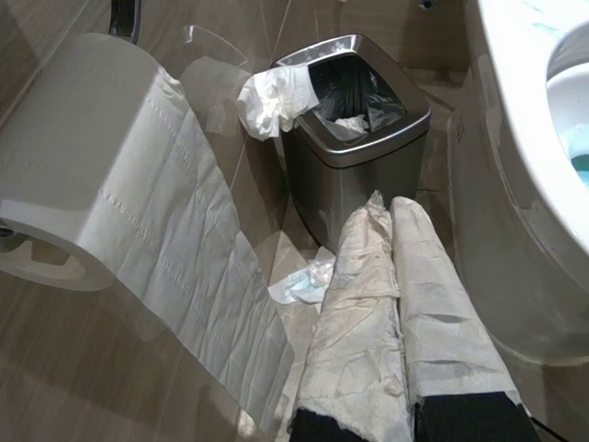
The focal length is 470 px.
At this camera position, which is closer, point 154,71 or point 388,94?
point 154,71

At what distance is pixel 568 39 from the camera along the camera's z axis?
1.715 ft

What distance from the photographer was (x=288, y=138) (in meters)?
0.690

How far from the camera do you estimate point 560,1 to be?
1.783ft

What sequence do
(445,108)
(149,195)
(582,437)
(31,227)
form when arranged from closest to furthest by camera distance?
(31,227), (149,195), (582,437), (445,108)

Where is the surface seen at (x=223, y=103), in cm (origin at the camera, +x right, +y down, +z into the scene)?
(-8.1, -13.6, 57.1)

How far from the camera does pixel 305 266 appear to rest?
2.812 ft

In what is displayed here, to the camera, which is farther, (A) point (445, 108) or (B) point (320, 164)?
(A) point (445, 108)

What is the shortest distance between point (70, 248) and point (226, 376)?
21.6 cm

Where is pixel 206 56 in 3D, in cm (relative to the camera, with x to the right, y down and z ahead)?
(-8.9, -16.9, 50.6)

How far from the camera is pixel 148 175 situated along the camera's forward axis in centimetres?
23.2

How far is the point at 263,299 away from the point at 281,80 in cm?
34.6

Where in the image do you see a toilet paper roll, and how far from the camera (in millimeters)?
(83, 171), 205 millimeters

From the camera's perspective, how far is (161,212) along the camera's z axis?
0.245 meters

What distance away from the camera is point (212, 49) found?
52.1 cm

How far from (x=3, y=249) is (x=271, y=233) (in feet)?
2.097

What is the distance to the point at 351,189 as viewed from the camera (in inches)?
26.09

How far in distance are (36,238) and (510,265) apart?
0.469 meters
